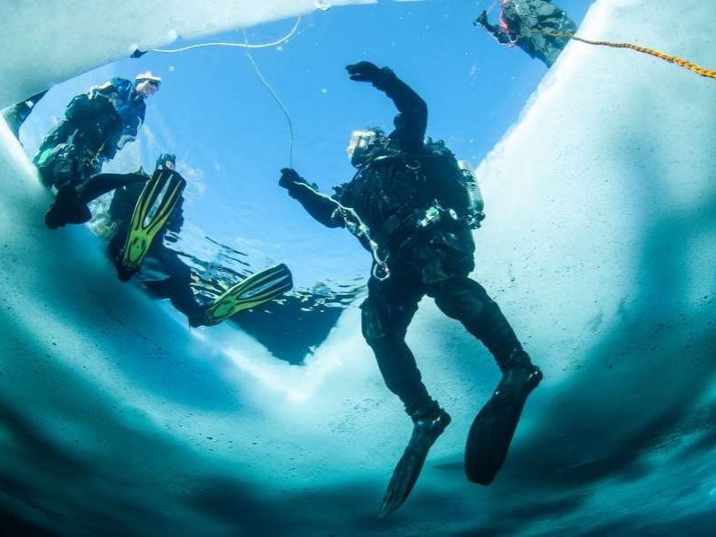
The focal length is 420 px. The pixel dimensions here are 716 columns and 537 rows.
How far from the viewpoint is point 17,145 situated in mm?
5229

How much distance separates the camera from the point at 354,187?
15.8 feet

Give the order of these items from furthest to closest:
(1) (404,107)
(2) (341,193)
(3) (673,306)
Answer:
1. (3) (673,306)
2. (2) (341,193)
3. (1) (404,107)

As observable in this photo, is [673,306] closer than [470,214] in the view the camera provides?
No

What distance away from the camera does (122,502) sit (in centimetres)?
1078

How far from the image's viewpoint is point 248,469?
29.4 ft

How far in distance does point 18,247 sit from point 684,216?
9051 millimetres

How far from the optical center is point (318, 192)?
15.8 feet

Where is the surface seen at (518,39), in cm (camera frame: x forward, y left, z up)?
(532, -210, 297)

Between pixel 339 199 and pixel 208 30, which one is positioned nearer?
pixel 208 30

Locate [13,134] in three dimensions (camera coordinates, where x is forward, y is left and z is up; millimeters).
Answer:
(5178, 3844, 1518)

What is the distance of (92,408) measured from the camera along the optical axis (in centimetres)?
804

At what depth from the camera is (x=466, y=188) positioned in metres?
4.31

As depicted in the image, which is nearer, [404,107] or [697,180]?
[404,107]

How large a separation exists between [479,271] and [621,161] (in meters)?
2.24

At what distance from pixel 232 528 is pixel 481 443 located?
1088 cm

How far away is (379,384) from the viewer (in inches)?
279

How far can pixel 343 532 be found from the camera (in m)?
11.5

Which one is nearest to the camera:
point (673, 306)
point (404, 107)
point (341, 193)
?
point (404, 107)

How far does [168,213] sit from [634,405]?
9.48 metres

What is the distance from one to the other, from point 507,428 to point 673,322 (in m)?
5.82

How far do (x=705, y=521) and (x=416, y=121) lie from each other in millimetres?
31845

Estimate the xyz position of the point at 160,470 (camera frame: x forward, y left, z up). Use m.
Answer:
(9.26, 4.05, -4.20)
